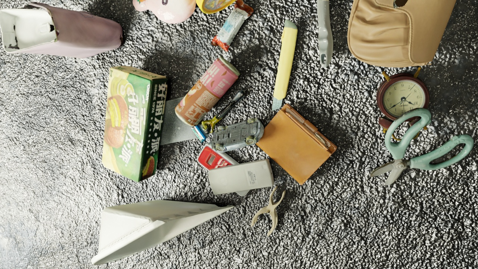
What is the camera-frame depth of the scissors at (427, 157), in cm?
57.8
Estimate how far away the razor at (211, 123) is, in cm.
72.2
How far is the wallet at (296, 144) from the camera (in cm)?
67.2
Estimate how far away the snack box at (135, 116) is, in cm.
76.7
